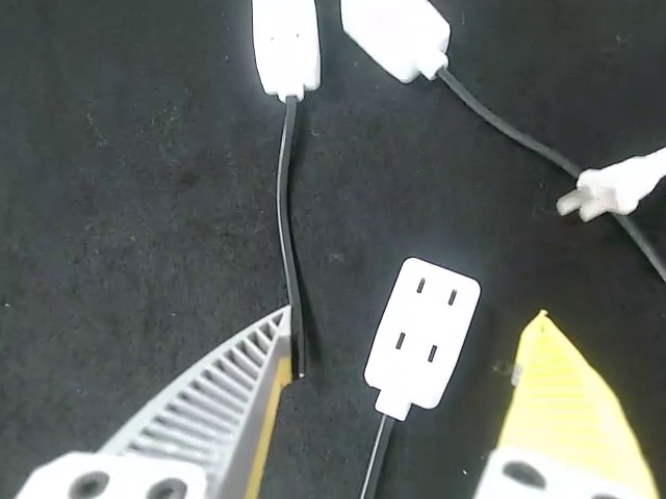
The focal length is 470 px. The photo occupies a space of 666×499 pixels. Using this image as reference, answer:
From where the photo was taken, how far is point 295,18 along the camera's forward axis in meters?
0.21

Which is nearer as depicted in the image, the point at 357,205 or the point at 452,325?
the point at 452,325

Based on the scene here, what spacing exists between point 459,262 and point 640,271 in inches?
2.70

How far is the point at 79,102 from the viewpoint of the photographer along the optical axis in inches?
9.24

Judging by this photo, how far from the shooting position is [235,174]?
0.21 meters

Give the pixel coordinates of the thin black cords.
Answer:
[282,209]

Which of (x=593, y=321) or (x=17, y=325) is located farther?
(x=17, y=325)

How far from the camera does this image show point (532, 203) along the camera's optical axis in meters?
0.20

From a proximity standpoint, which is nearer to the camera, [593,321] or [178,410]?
[178,410]

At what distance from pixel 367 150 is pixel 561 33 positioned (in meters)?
0.11

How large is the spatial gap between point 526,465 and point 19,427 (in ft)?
0.64

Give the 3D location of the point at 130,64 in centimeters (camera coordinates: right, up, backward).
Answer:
(-9.6, 8.9, -23.9)

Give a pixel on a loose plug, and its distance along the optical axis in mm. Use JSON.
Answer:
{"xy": [613, 187], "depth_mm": 174}

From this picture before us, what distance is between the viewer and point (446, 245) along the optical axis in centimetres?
19.5

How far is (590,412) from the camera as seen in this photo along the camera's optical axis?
0.299 feet

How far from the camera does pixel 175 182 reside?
21.5 cm

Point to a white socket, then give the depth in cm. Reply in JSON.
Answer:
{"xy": [423, 348], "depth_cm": 16.4}

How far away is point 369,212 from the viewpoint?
0.664 feet

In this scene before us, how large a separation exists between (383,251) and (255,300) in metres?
0.06

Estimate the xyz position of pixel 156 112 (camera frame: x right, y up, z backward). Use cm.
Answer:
(-7.9, 6.3, -22.8)
